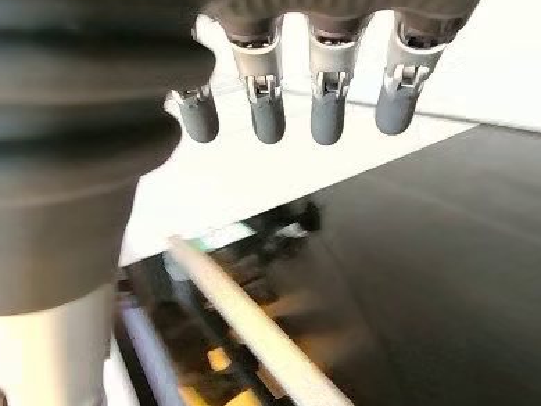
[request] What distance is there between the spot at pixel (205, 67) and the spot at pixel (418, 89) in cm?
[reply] 11.3 cm
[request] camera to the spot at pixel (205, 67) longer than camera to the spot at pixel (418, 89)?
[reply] no
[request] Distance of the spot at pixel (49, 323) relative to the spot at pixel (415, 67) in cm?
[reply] 12.6 cm
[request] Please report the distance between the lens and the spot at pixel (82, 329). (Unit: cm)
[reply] 7.7 cm
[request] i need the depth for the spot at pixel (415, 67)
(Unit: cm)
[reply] 14.4 cm
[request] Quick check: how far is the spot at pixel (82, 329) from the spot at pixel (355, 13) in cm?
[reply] 7.7 cm
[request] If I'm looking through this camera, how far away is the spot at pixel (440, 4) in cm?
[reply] 8.6 cm
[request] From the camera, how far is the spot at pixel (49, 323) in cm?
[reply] 7.1 cm
